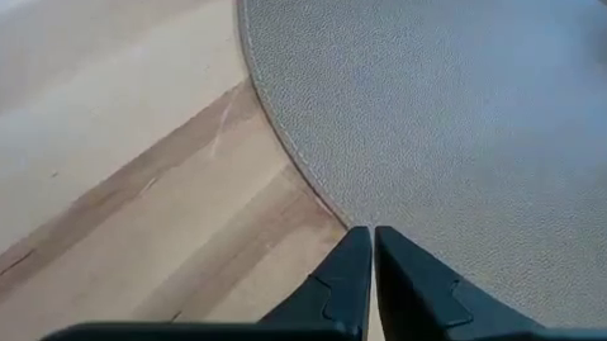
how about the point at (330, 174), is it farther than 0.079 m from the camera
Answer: Yes
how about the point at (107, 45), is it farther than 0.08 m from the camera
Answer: Yes
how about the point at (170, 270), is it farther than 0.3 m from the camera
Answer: No
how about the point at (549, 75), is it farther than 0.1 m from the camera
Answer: Yes
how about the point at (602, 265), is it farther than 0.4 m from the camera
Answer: No
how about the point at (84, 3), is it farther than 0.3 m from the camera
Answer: No
